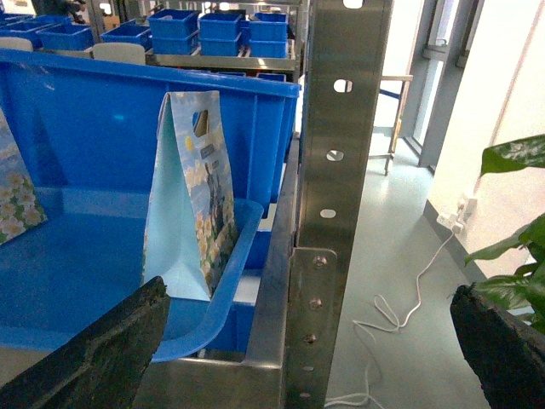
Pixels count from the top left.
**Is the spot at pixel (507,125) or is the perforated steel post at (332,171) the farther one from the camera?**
The spot at pixel (507,125) is further.

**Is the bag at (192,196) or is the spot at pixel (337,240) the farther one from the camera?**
The spot at pixel (337,240) is further.

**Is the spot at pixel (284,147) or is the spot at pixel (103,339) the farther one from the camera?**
The spot at pixel (284,147) is further.

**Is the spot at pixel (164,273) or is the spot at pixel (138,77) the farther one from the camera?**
The spot at pixel (138,77) is further.

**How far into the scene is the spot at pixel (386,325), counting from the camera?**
Depth: 54.3 inches.

